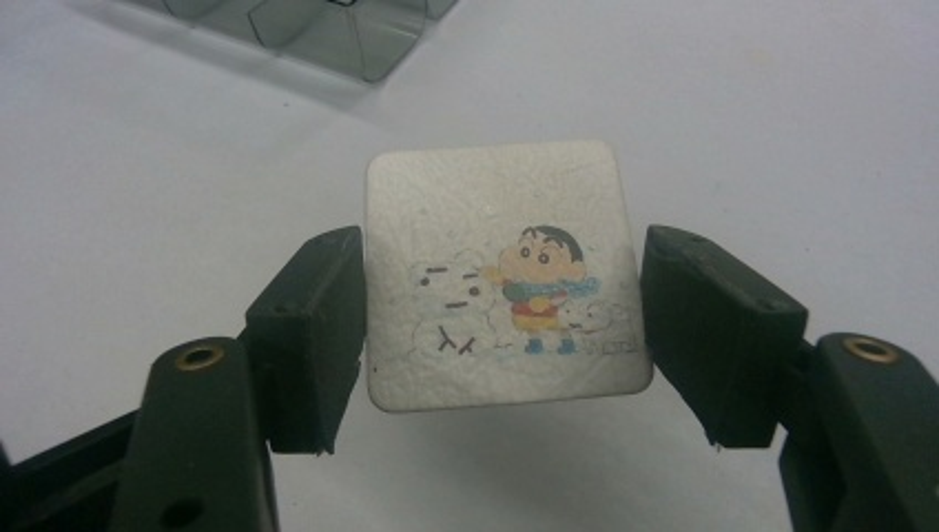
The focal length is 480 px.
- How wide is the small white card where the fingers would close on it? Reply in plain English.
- The physical width of the small white card comes out to 2.0 inches.
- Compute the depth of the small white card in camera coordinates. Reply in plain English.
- The distance between the camera and the small white card comes out to 3.5 inches.
